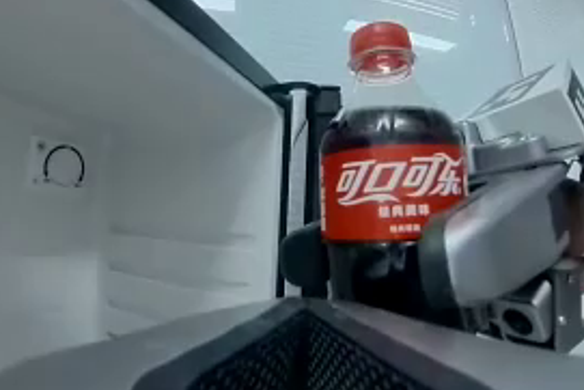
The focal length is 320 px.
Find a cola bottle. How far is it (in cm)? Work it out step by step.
Location: (393, 151)
Edge pixels: (322, 172), (464, 172)
Span in the image = 464 - 322 = 142 px
Actual span ≈ 5.1 cm
Depth = focal length * actual span / span in the image = 320 * 5.1 / 142 = 11.5 cm
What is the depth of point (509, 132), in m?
0.17
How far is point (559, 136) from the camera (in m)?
0.14
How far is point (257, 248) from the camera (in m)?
0.26
